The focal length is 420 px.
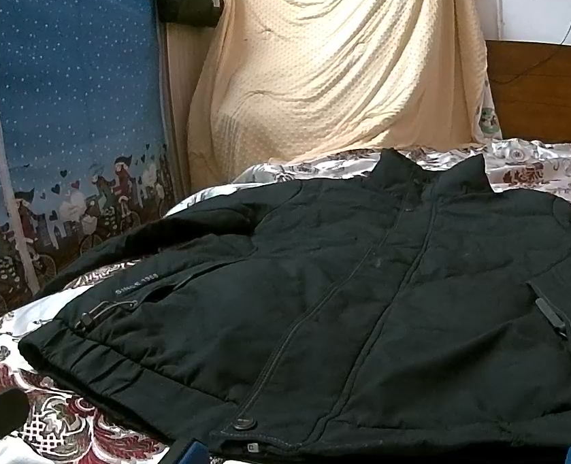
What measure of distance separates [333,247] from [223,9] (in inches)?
63.03

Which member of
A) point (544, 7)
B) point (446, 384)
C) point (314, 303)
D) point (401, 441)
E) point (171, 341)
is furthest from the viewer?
point (544, 7)

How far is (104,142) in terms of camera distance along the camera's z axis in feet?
3.937

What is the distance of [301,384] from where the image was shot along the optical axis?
24.7cm

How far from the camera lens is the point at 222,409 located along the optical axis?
0.235 metres

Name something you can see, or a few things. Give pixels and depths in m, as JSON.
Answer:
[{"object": "black padded jacket", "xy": [396, 323], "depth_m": 0.296}]

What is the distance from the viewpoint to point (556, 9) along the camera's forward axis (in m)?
1.480

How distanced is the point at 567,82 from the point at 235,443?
1971 millimetres

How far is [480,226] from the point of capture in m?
0.539

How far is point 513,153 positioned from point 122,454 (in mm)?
1597

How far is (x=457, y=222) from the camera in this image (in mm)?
563

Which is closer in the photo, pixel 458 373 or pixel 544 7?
pixel 458 373

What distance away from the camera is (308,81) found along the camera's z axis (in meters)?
1.566

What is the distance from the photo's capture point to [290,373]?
25.7cm

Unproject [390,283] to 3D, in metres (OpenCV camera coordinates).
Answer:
(0.096, 0.047, 0.375)

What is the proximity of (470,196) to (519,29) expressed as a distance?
4.917ft

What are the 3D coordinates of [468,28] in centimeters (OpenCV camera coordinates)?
(73.7, -95.9, 160.0)

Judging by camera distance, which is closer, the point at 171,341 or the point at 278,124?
the point at 171,341
